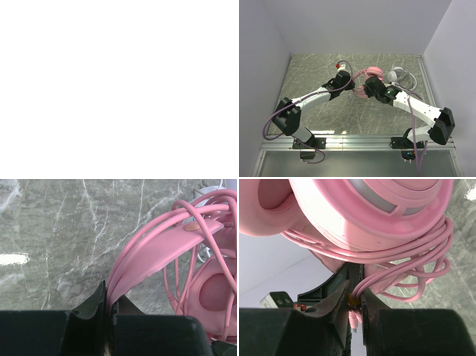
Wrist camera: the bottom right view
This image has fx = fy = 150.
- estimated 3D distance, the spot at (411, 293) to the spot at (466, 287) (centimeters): 16.5
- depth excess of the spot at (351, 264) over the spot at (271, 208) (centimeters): 11.9
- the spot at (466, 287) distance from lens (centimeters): 27.7
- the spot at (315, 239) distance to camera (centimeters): 12.5
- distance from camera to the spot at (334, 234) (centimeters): 8.4
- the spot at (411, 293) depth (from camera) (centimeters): 42.7
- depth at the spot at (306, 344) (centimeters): 4.3
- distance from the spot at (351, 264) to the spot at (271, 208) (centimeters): 13.7
